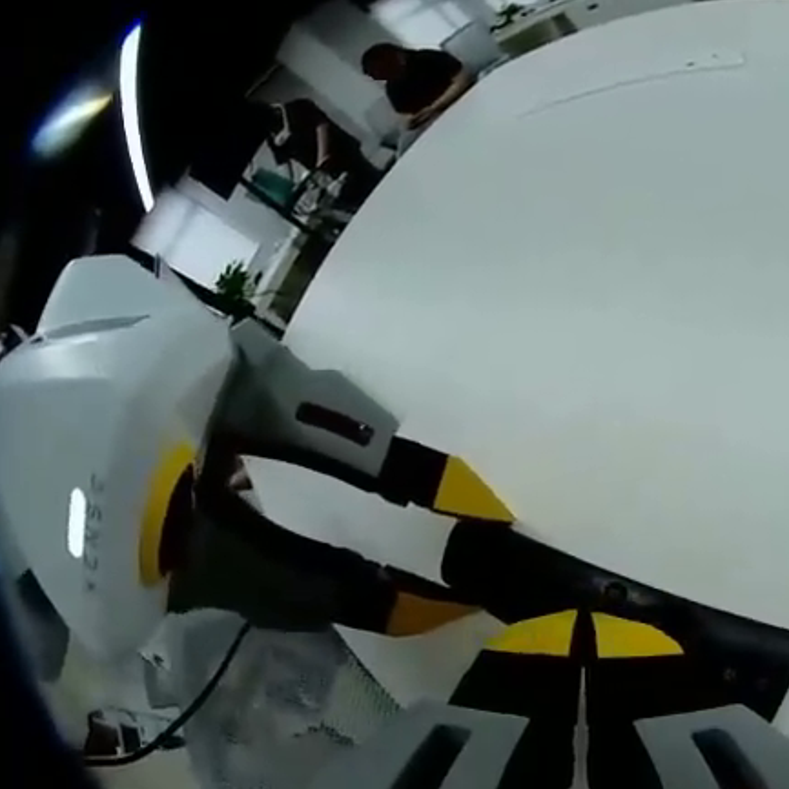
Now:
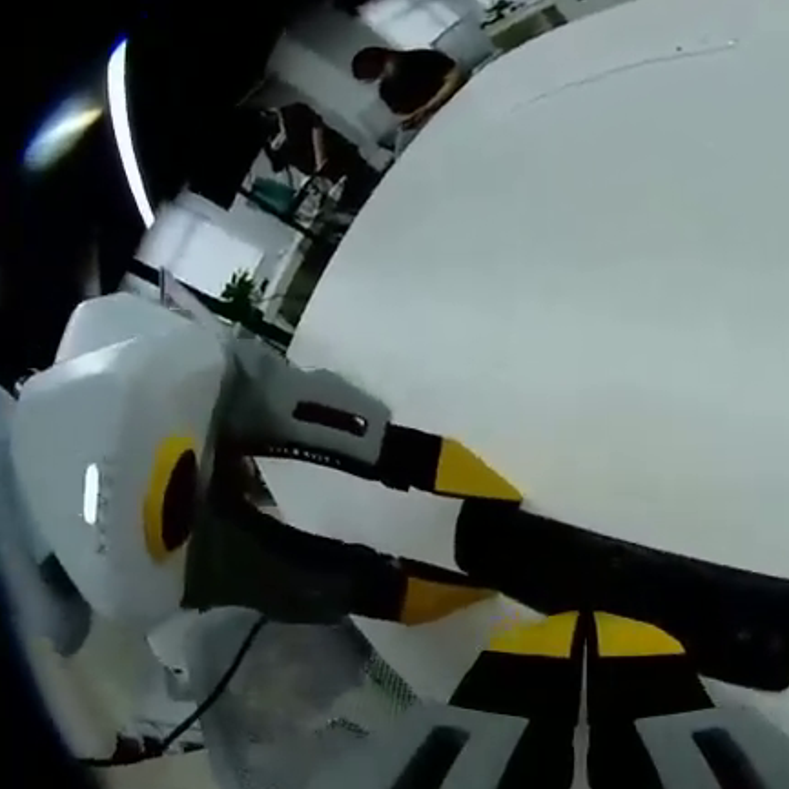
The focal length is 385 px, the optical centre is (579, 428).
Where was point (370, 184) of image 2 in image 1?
[371, 183]
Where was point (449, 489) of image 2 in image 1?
[447, 508]
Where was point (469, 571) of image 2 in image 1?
[453, 585]
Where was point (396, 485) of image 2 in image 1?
[394, 499]
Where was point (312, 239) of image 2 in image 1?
[308, 235]
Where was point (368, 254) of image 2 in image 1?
[365, 254]
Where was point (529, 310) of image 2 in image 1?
[526, 325]
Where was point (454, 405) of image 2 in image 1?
[446, 417]
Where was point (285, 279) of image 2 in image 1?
[279, 274]
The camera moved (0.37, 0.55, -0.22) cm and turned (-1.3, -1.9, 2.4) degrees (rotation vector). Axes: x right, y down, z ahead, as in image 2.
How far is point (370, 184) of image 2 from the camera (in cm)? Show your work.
In image 1: (371, 183)
Lens distortion: too large to triangulate
Estimated depth ≈ 165.0 cm
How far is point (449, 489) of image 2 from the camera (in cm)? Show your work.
In image 1: (447, 508)
Lens distortion: too large to triangulate
Estimated depth ≈ 14.4 cm
